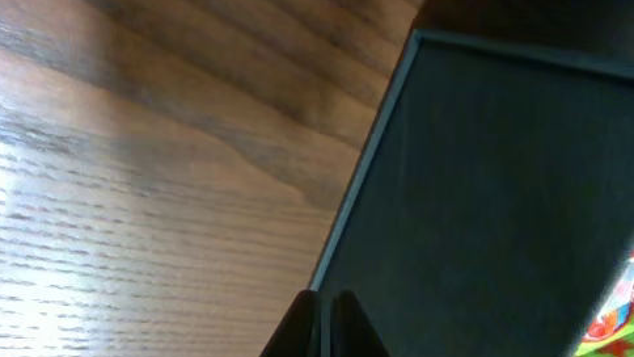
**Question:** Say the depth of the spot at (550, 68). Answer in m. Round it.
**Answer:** approx. 0.09 m

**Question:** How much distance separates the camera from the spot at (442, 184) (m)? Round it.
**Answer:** approx. 0.11 m

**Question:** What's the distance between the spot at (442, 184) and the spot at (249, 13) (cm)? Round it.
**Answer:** approx. 7 cm

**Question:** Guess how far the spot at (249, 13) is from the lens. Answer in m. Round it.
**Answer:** approx. 0.11 m

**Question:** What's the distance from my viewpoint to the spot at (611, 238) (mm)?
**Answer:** approx. 78 mm

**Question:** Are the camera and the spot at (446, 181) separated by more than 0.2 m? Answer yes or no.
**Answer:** no

